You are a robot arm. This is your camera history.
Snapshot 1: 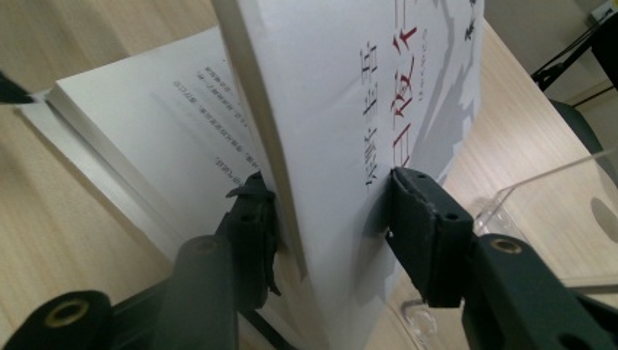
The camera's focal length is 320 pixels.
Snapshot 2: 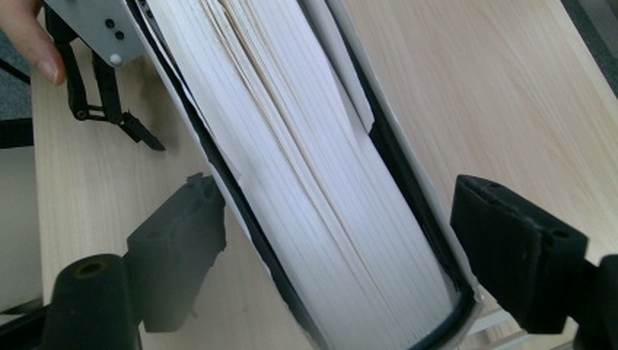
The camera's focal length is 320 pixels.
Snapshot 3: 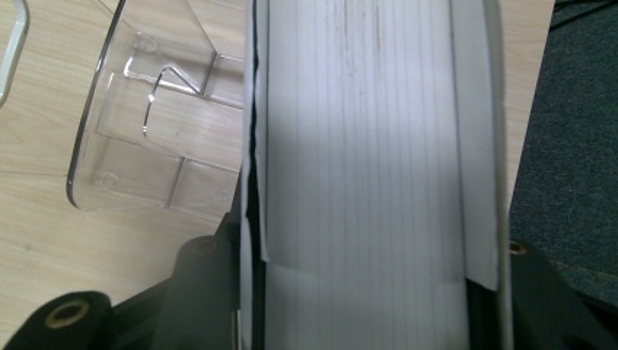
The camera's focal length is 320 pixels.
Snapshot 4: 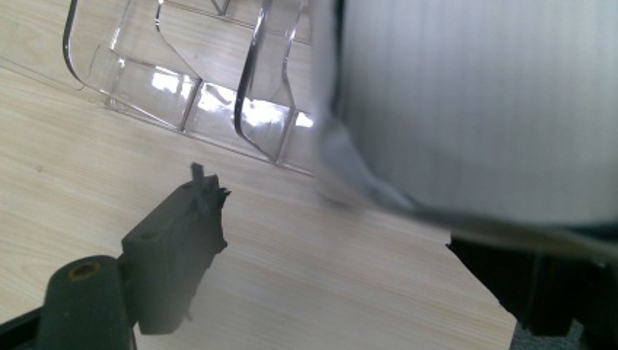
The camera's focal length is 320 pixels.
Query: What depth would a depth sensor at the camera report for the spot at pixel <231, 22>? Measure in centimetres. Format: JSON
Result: {"estimate_cm": 26}
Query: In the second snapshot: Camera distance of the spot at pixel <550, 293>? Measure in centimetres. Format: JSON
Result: {"estimate_cm": 7}
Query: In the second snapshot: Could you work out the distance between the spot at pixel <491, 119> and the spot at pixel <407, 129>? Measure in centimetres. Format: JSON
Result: {"estimate_cm": 9}
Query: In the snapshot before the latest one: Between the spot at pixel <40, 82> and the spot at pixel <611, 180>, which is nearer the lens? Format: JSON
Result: {"estimate": "spot at pixel <40, 82>"}
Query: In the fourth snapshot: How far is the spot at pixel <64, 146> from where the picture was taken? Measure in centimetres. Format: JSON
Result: {"estimate_cm": 26}
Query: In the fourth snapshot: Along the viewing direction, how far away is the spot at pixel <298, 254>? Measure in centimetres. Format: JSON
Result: {"estimate_cm": 24}
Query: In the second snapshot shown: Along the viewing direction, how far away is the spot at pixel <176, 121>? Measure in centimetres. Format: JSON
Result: {"estimate_cm": 30}
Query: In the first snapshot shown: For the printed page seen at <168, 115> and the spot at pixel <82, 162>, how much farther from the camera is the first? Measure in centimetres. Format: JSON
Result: {"estimate_cm": 2}
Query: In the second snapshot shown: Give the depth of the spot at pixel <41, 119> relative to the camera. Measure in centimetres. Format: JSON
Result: {"estimate_cm": 29}
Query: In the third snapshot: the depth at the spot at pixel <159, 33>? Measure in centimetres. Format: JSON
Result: {"estimate_cm": 20}
